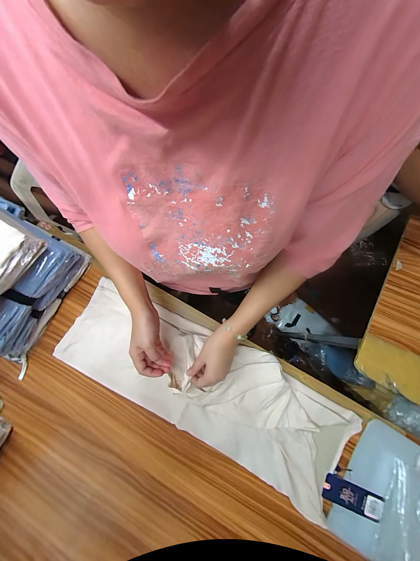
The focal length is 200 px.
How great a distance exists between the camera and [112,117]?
145 millimetres

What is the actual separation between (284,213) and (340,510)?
587 millimetres

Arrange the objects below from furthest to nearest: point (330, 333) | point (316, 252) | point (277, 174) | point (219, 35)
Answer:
point (330, 333), point (316, 252), point (277, 174), point (219, 35)

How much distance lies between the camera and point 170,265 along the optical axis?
0.909 feet

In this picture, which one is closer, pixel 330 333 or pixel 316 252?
pixel 316 252

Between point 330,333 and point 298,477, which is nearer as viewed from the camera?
point 298,477

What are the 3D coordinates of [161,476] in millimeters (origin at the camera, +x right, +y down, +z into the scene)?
(-100, 402, 407)

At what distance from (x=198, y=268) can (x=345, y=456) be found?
505 millimetres

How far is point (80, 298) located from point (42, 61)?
0.467 meters

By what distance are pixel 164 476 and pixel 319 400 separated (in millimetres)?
362

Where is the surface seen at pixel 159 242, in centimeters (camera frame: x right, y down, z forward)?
(-6.3, -4.8, 24.9)

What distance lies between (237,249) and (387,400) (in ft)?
1.752

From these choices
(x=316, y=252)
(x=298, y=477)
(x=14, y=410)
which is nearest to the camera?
(x=316, y=252)

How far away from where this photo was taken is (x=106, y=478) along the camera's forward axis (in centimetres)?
41.9

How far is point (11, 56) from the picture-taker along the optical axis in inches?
5.25

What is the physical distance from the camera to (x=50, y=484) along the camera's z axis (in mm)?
423

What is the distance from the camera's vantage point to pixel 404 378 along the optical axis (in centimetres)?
44.4

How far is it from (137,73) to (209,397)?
1.538ft

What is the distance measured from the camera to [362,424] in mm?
422

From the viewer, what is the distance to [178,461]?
41.3cm

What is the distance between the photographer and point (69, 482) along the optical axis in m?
0.425

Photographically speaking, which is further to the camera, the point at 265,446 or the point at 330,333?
the point at 330,333

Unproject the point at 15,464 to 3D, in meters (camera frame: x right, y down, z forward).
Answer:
(-0.418, 0.395, 0.427)
